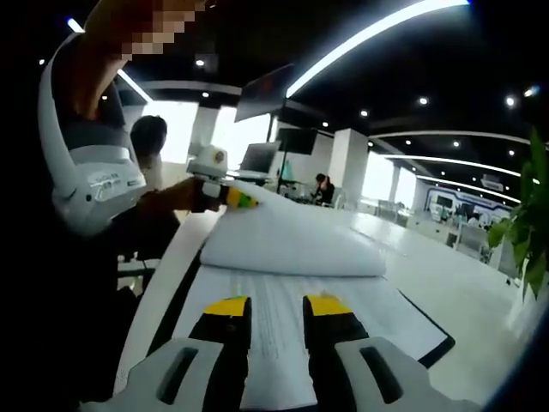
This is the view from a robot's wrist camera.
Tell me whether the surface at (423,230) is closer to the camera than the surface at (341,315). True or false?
false
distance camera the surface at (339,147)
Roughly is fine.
4.62 meters
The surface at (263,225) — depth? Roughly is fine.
0.28 meters
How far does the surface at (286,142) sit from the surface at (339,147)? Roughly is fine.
2.99 meters
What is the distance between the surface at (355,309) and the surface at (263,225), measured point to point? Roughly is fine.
0.18 meters
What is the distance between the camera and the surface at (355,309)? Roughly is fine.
0.19 meters
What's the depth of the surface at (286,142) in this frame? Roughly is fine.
2.25 meters
